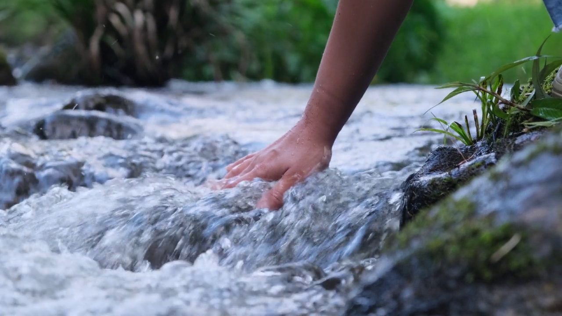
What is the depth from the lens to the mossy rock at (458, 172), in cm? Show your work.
Edge pixels: (400, 224), (543, 131)
True span parallel to the image plane ~ 35.0 cm
Span in pixels = sqrt((543 - 400)**2 + (224 - 131)**2) = 171 px
Focal length ~ 570 px
Distance from the camera = focal length * true span / span in pixels = 570 * 35.0 / 171 = 116.7 cm
